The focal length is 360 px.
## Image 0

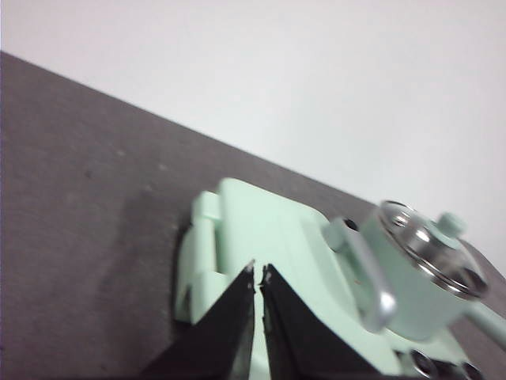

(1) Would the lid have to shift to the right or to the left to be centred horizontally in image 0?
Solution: left
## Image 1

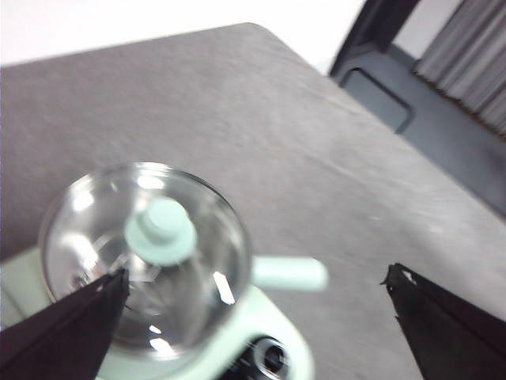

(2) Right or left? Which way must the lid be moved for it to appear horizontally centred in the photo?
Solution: right
